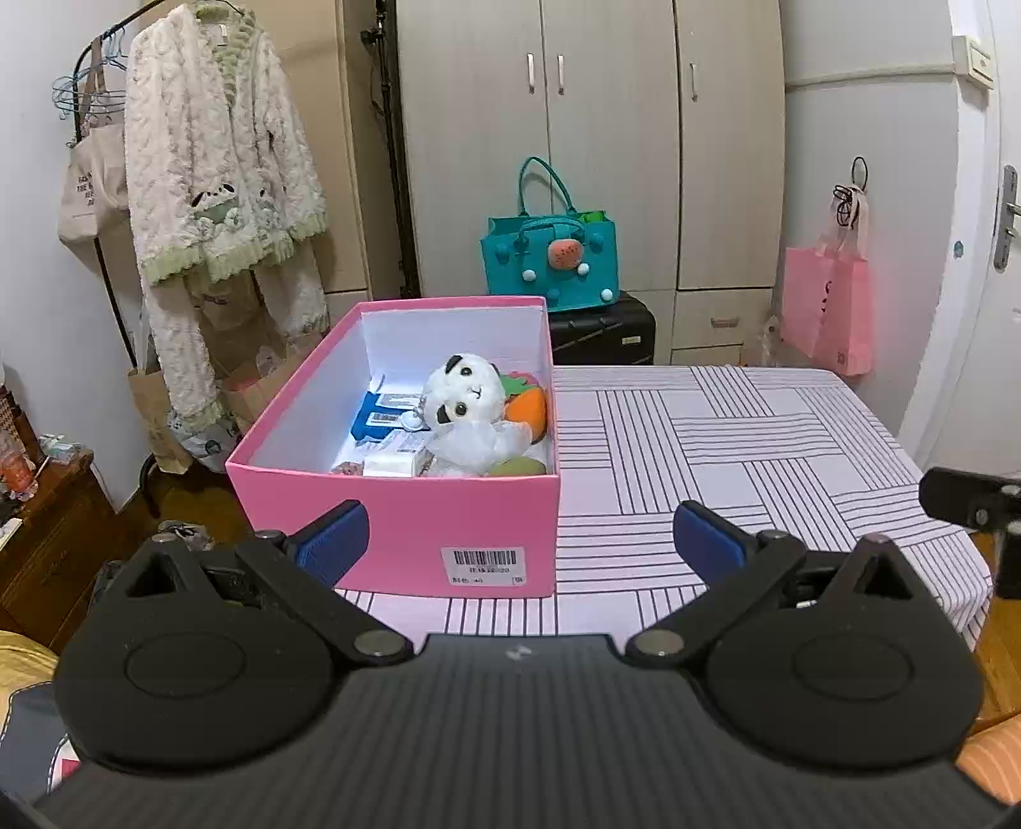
Roughly how far is the orange plush at (526, 407) from the pink box at (441, 522) in the actual scene, in inches? Answer in JSON.
=> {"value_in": 7.4}
Between the orange plush at (526, 407) and the pink box, what's closest to the camera? Answer in JSON.
=> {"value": "pink box"}
how wide would u say the panda plush at (466, 389) is
Answer in inches. Answer in JSON.
=> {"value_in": 2.7}
Identify the one closer to the camera: the pink bag or the striped table cover. Answer in JSON.
=> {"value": "striped table cover"}
Estimate the real-world distance between the panda plush at (466, 389) and the pink bag at (827, 280). Answer in inches. Answer in JSON.
=> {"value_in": 38.6}
